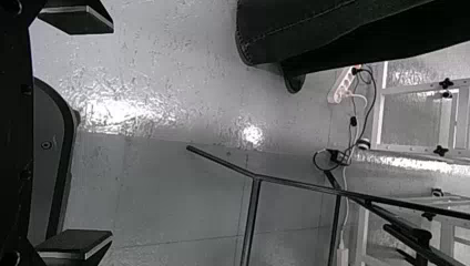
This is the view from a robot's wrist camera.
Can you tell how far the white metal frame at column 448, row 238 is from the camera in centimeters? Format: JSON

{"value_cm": 109.6}

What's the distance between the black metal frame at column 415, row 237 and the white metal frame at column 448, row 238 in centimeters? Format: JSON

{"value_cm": 107.1}

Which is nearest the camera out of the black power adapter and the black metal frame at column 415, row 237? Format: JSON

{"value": "black metal frame"}

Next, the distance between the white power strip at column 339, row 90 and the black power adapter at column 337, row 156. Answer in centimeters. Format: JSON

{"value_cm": 29.2}

